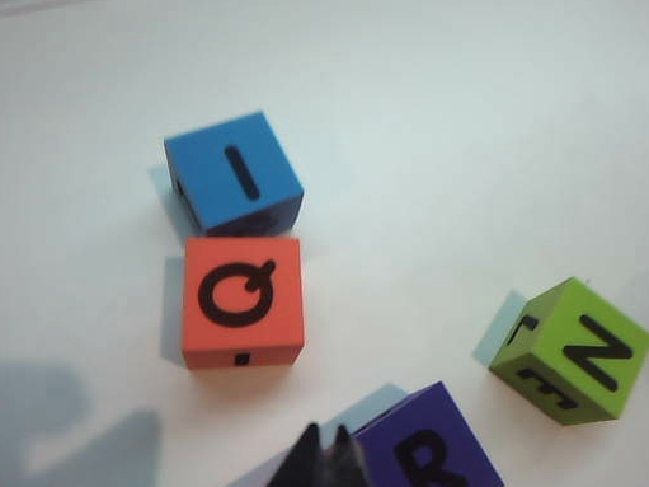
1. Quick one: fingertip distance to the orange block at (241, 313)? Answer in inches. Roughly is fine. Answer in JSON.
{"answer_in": 6}
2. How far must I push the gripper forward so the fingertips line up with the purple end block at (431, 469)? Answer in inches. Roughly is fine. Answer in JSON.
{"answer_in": 4}
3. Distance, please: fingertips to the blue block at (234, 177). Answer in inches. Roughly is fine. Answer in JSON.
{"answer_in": 8}
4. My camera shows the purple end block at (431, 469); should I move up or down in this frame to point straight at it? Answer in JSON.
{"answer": "down"}
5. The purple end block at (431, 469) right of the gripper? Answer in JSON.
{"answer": true}
